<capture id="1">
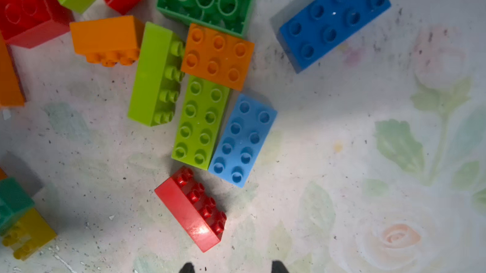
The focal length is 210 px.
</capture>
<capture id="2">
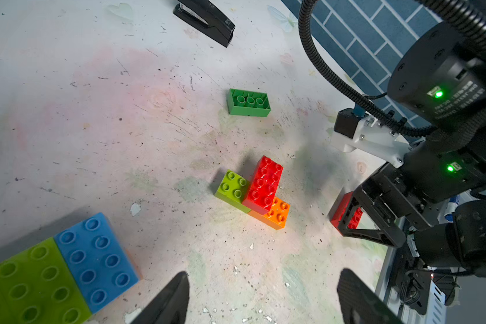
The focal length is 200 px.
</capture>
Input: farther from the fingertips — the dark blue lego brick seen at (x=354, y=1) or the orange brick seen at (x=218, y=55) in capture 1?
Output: the dark blue lego brick
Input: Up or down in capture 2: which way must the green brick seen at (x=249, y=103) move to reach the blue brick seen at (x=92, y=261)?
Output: down
